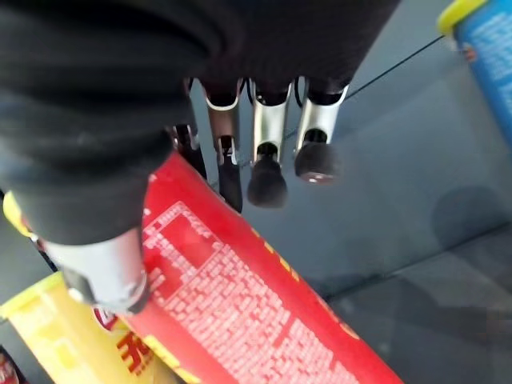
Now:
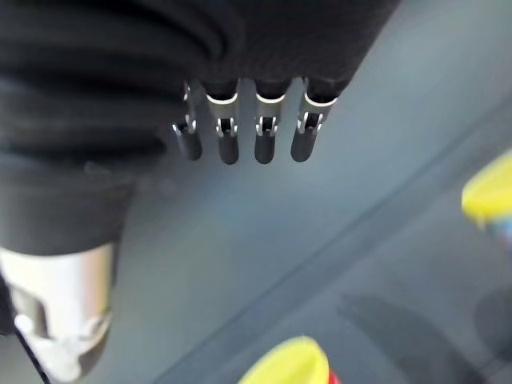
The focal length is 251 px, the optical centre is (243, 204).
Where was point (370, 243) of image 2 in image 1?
[355, 153]
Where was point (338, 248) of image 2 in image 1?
hidden
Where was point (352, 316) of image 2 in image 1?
[321, 221]
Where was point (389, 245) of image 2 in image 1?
[374, 157]
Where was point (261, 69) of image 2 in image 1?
on the gripper
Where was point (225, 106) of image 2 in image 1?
on the gripper
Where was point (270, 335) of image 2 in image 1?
hidden
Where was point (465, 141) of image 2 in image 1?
hidden
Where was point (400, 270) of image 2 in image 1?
[378, 183]
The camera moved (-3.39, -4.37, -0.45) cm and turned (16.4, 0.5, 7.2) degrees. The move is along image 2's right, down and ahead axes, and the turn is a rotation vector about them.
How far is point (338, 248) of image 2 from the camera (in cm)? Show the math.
Same point in image 1: hidden, so can't triangulate
Estimated depth: about 37.2 cm
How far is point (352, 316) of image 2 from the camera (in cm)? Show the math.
Same point in image 1: (321, 221)
Lens distortion: small
Corrected for the turn = (321, 221) rotated by (-16.4, -0.5, -7.2) degrees = (329, 286)
Shift in y = 286 - 316 = -30 px
Pixels from centre = 286 - 204 = 82 px
Depth = (focal length * move down - pixels from centre * move ahead) / shift = (251 * (-4.37) - 82 * (-0.45)) / (-30) = (-1096.87 - (-36.9)) / (-30) = -1059.97 / (-30) = 35.3 cm
